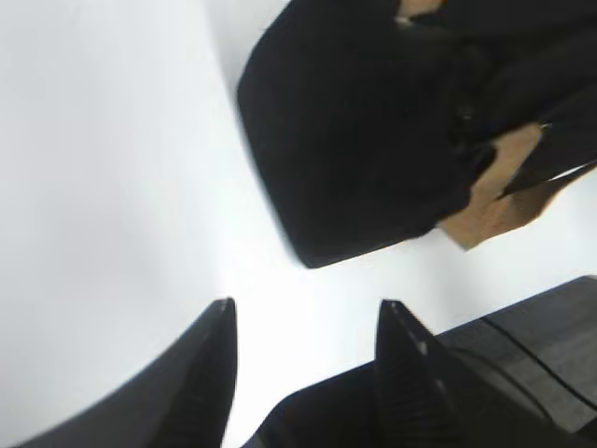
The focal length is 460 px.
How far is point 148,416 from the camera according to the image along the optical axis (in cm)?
6.8

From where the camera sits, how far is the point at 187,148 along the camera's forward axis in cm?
33.3

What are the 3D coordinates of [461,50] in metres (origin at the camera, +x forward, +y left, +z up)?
(0.230, -0.081, 0.079)

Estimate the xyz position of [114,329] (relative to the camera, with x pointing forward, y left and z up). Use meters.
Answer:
(0.303, 0.121, -0.080)

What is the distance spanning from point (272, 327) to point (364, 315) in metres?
0.076

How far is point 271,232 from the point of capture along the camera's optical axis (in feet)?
1.159

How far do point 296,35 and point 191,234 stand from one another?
0.152 metres

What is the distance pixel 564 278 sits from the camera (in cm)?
44.1

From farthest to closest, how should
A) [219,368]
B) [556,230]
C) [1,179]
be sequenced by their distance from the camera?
[556,230], [1,179], [219,368]

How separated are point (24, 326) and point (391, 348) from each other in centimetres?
26.6

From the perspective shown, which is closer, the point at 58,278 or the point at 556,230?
the point at 58,278

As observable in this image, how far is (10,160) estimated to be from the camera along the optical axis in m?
0.294

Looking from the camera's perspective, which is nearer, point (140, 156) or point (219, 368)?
point (219, 368)

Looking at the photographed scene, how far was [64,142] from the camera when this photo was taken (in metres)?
0.306

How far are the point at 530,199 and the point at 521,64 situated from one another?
0.151 metres

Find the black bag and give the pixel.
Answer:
(372,131)

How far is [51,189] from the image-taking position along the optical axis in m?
0.301

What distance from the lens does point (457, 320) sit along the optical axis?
39.7 cm
